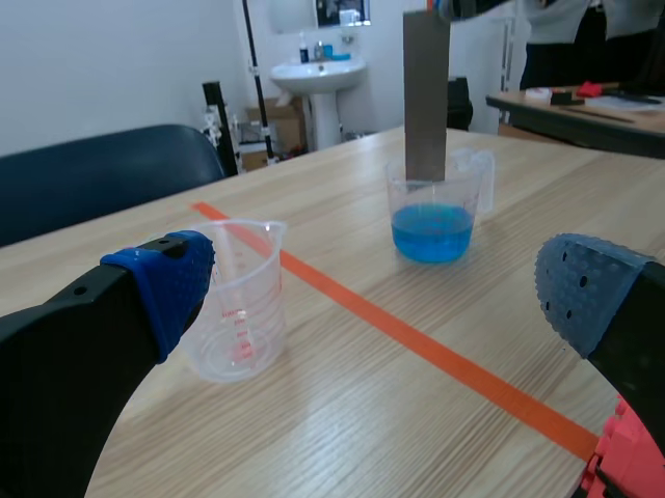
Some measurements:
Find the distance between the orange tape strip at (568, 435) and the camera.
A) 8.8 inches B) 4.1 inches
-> A
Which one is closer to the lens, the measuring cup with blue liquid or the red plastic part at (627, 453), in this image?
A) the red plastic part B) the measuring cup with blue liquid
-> A
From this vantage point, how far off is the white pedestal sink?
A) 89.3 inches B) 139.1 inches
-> A
